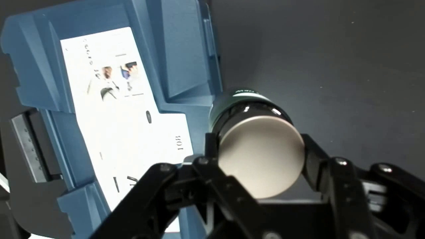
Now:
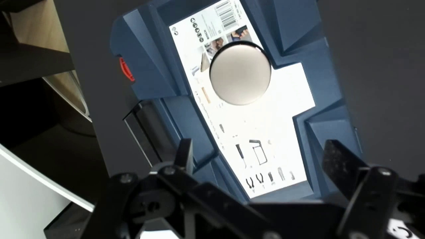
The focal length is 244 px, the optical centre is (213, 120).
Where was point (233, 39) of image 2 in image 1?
[122, 72]
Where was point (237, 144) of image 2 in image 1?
[114, 177]
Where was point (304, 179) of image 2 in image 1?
[178, 230]
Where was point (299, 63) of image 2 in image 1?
[183, 114]
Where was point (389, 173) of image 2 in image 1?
on the gripper
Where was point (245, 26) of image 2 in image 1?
[135, 62]
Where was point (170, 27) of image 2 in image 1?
[61, 41]
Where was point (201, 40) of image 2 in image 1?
[91, 63]
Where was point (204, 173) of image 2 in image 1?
[76, 198]
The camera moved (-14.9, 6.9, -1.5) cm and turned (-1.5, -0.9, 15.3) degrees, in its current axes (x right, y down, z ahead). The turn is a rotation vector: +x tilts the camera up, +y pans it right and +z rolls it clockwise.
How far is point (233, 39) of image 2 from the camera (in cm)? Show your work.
In image 1: (122, 72)
Lens distortion: small
With the camera's turn undone = (122, 72) rotated by (1.5, 0.9, -15.3) degrees = (116, 91)
Shift in x = 116 - 233 = -117 px
Pixels from centre = 116 - 213 = -97 px
Depth = (focal length × move right - pixels from centre × move ahead) / shift = (244 × (-14.9) - (-97) × (-1.5)) / (-117) = (-3635.6 - 145.5) / (-117) = -3781.1 / (-117) = 32.3 cm
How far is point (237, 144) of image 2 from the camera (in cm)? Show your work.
In image 1: (114, 177)
Lens distortion: small
With the camera's turn undone = (114, 177) rotated by (1.5, 0.9, -15.3) degrees = (136, 193)
Shift in x = 136 - 237 = -101 px
Pixels from centre = 136 - 213 = -77 px
Depth = (focal length × move right - pixels from centre × move ahead) / shift = (244 × (-14.9) - (-77) × (-1.5)) / (-101) = (-3635.6 - 115.5) / (-101) = -3751.1 / (-101) = 37.1 cm
